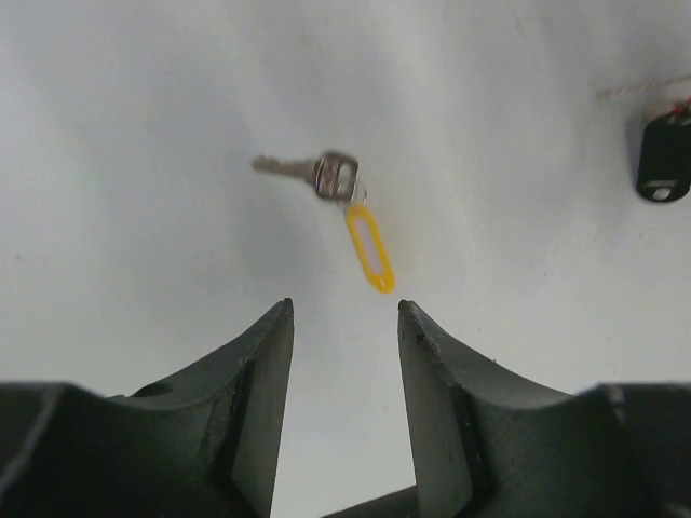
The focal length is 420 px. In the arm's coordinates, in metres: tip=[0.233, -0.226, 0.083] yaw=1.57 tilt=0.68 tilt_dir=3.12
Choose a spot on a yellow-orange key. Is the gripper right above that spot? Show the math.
Yellow-orange key: pixel (361, 221)
Where the gripper would land: (344, 267)
Error right in the picture ≈ 0.009 m
Error up in the picture ≈ 0.024 m
Picture right, in the arm's axes = (cos(yaw), sin(yaw)) = (cos(1.57), sin(1.57)) = (0.001, 1.000)
Picture up, in the arm's axes = (-sin(yaw), cos(yaw)) = (-1.000, 0.001)
Move = error right * picture right + error up * picture up = 0.009 * (0.001, 1.000) + 0.024 * (-1.000, 0.001) = (-0.024, 0.009) m
Goal = tip + move = (0.233, -0.226) + (-0.024, 0.009) = (0.209, -0.217) m
Distance to move = sqrt((-0.024)^2 + 0.009^2) = 0.026 m
Lined up (within 0.02 m)? 0.026 >= 0.02, so no
